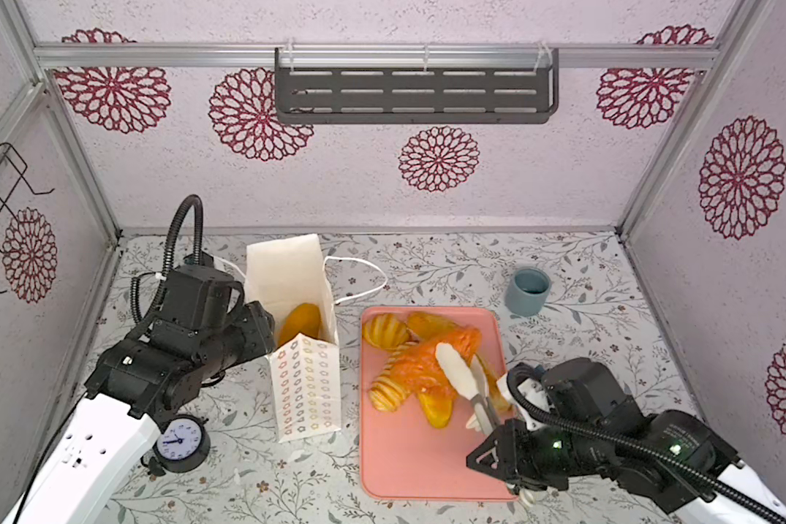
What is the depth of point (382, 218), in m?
1.272
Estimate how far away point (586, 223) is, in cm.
128.2
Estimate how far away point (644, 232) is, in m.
1.246
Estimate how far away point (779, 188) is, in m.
0.856
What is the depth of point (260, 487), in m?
0.873
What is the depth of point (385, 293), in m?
1.131
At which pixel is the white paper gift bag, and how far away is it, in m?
(305, 373), 0.801 m
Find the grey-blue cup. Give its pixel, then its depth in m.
(527, 292), 1.049 m
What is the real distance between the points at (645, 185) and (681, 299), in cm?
25.4
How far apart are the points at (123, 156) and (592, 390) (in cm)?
98.8
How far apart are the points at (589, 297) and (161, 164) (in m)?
0.934
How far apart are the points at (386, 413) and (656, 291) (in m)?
0.698
